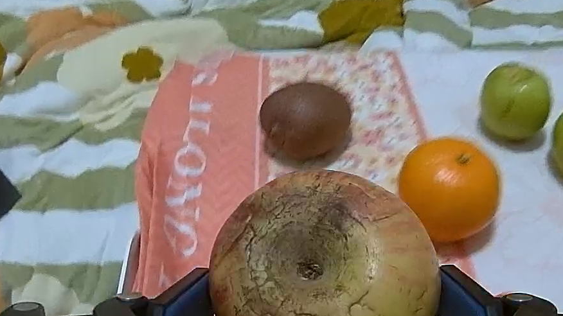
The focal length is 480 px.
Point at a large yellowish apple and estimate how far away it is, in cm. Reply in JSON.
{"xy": [323, 282], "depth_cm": 12.0}
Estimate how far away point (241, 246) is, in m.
0.130
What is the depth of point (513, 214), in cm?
27.2
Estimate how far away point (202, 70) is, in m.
0.376
